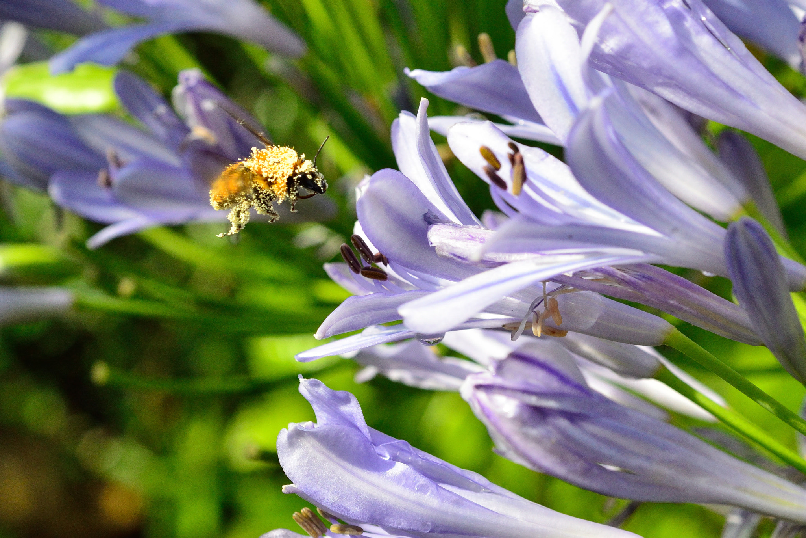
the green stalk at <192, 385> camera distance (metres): 0.19
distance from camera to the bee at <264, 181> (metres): 0.15
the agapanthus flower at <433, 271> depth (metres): 0.12
